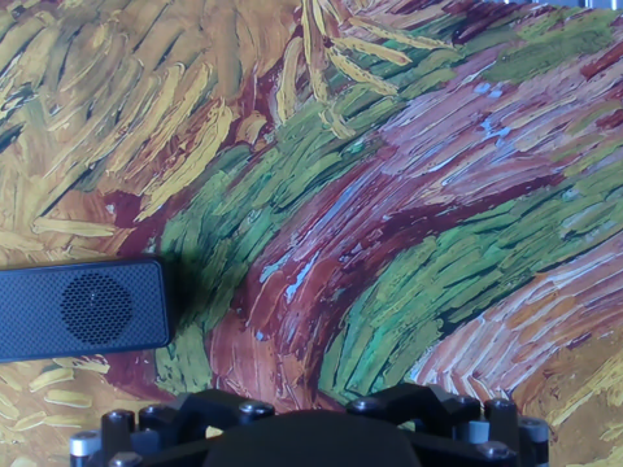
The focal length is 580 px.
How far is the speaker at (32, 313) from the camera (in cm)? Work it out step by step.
Actual size ≈ 5.8 cm
Edges: (29, 268), (36, 358)
Apparent size = √((36 − 29)² + (358 − 268)²) = 90 px
Depth = focal length × actual size / apparent size = 580 × 5.8 / 90 = 37.4 cm
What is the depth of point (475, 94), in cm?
43.0
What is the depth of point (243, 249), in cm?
42.6
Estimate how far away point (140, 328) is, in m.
0.37
